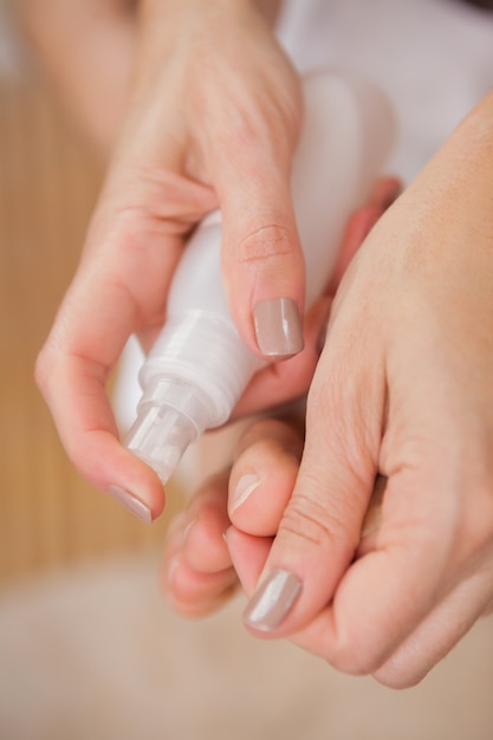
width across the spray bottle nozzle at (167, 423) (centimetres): 1.6
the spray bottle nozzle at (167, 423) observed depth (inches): 12.9
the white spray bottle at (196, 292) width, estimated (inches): 1.4
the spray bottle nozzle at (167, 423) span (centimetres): 2.2
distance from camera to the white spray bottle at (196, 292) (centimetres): 35.1
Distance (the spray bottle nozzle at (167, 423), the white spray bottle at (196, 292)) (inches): 1.6
